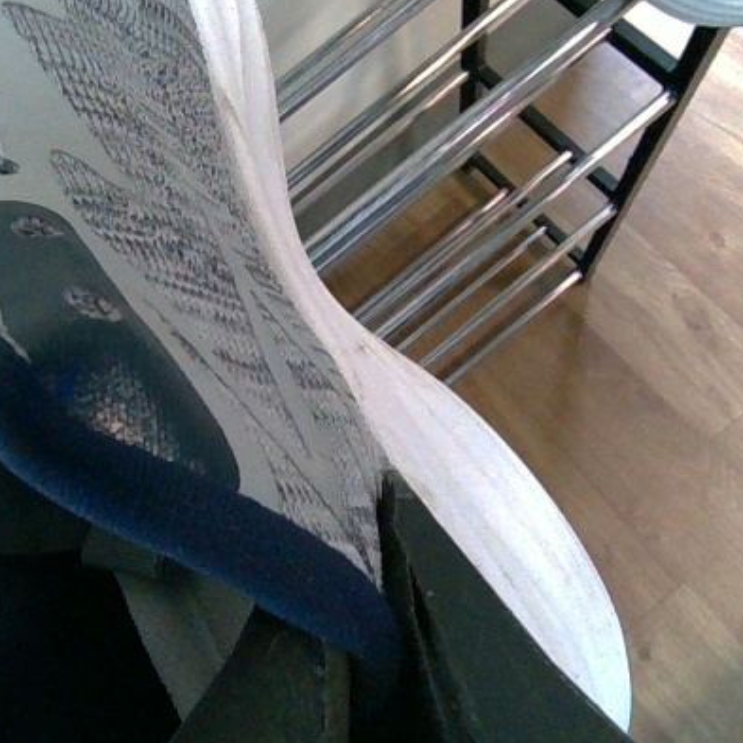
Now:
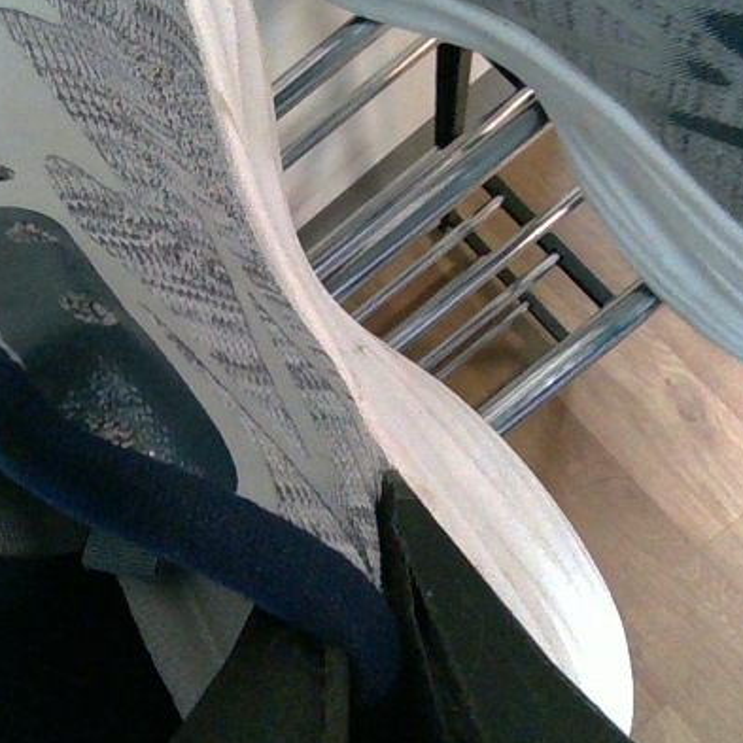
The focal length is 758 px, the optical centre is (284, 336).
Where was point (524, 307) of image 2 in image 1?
[541, 231]
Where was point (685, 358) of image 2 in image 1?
[690, 276]
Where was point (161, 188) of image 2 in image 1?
moved
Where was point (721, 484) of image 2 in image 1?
[727, 385]
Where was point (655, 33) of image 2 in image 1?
out of view
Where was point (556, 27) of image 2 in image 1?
out of view
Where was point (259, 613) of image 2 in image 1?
on the gripper
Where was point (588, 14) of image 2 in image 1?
out of view
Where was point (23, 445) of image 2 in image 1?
on the gripper
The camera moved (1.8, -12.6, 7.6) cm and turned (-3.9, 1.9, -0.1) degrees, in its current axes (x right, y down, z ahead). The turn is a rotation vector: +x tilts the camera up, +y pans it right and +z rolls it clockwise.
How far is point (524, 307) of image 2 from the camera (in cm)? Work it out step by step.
In image 1: (541, 231)
Lens distortion: small
Without the rotation = (541, 231) rotated by (3.9, -1.9, 0.1) degrees = (516, 180)
Shift in y = 180 - 307 = -127 px
Pixels from centre = 180 - 336 = -156 px
Depth = (focal length × move down - pixels from centre × move ahead) / shift = (758 × (-12.6) - (-156) × 7.6) / (-127) = (-9550.8 - (-1185.6)) / (-127) = -8365.2 / (-127) = 65.9 cm
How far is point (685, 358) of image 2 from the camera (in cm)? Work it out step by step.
In image 1: (690, 276)
Lens distortion: small
Without the rotation = (690, 276) rotated by (3.9, -1.9, 0.1) degrees = (661, 226)
Shift in y = 226 - 358 = -132 px
Pixels from centre = 226 - 336 = -110 px
Depth = (focal length × move down - pixels from centre × move ahead) / shift = (758 × (-12.6) - (-110) × 7.6) / (-132) = (-9550.8 - (-836)) / (-132) = -8714.8 / (-132) = 66.0 cm
